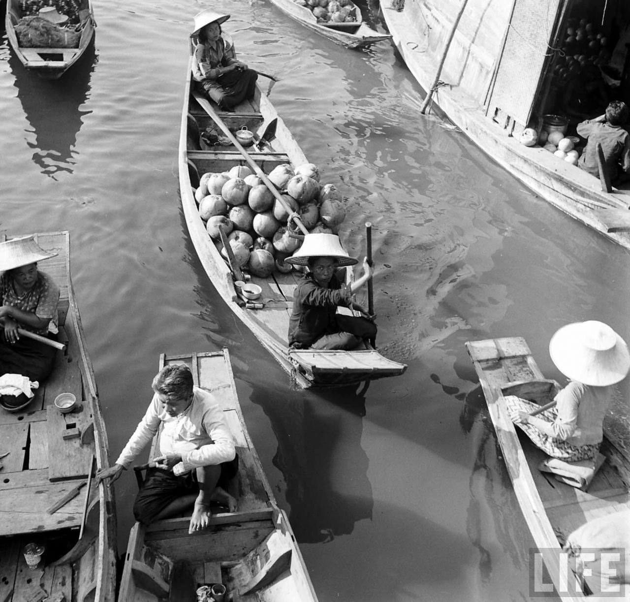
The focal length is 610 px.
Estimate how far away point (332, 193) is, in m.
7.031
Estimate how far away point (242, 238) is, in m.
6.674
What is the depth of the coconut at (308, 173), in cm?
712.1
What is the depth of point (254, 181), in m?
6.883
